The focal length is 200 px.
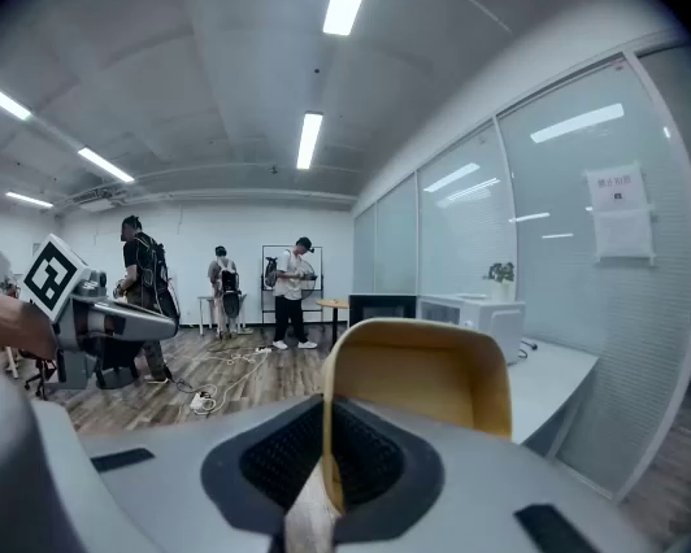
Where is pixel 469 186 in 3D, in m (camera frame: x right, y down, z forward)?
(1.051, -0.781, 1.467)

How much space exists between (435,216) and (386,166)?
1445mm

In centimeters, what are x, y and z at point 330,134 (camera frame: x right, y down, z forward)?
(-20.5, -225.3, 276.2)

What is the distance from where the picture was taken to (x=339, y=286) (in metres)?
3.962

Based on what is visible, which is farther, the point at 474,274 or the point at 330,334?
the point at 330,334

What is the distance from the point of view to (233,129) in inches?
90.91

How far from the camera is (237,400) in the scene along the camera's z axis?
4.277ft

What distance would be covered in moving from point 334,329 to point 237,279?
187.5 centimetres

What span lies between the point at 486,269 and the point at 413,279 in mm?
921

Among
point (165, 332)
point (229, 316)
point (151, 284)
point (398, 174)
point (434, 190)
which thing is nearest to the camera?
point (165, 332)

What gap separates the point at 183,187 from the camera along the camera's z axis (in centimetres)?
301.7

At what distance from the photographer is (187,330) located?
3053 mm

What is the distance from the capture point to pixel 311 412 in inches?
3.37

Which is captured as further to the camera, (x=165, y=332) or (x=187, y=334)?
(x=187, y=334)

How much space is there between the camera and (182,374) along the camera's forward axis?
1525mm

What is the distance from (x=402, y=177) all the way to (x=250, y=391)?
3.009 m

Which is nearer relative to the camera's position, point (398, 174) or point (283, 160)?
point (398, 174)

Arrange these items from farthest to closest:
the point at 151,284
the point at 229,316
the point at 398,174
the point at 229,316, the point at 398,174, the point at 151,284

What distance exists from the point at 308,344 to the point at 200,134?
3.681 meters

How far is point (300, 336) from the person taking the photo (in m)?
2.764

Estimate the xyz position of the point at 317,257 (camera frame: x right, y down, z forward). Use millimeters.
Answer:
(-552, -380, 3858)

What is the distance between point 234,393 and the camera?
138.4 cm

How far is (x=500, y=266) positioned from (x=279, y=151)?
11.453ft
